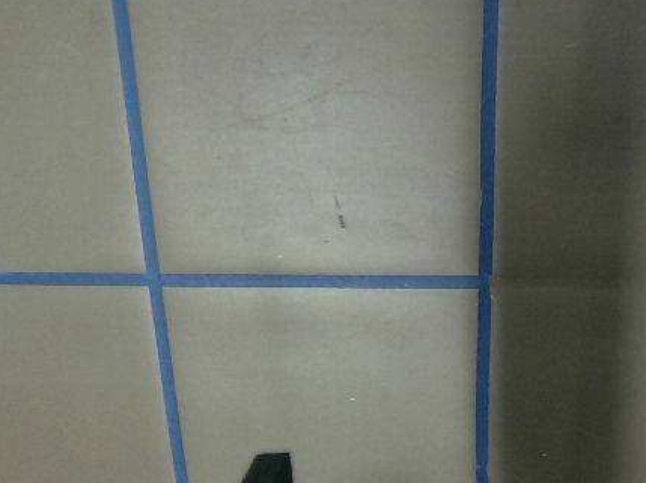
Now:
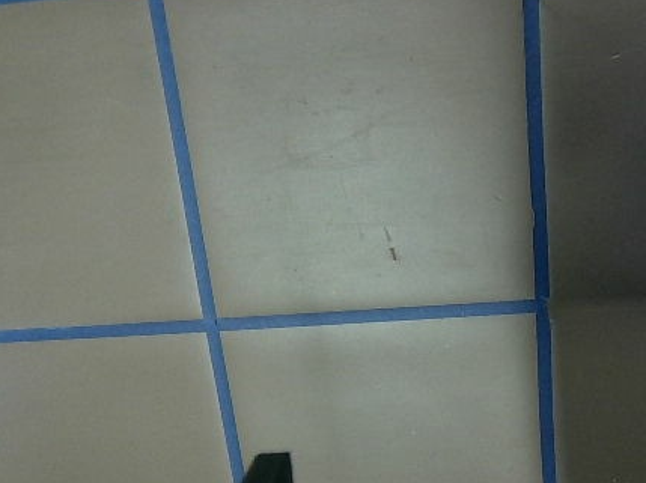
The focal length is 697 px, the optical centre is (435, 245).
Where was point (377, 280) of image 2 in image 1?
[323, 247]
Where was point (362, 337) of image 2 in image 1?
[305, 302]
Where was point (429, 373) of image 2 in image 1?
[370, 341]
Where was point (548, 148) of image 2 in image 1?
[501, 128]
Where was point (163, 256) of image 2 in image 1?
[107, 208]
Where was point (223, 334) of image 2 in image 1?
[166, 290]
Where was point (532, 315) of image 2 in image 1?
[474, 291]
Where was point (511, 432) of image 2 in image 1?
[446, 403]
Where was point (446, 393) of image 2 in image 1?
[385, 361]
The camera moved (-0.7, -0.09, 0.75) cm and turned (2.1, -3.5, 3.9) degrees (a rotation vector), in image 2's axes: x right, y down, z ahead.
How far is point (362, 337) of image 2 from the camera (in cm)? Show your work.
In image 1: (305, 302)
Lens distortion: small
Without the rotation = (305, 302) rotated by (-2.1, 3.5, -3.9) degrees = (353, 334)
Disparity in x = 353 - 362 = -9 px, too small to triangulate
Depth ≈ 50.3 cm
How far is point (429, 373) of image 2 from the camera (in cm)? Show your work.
In image 1: (370, 341)
Lens distortion: small
Without the rotation = (370, 341) rotated by (-2.1, 3.5, -3.9) degrees = (420, 370)
Disparity in x = 420 - 429 = -9 px, too small to triangulate
Depth ≈ 50.6 cm
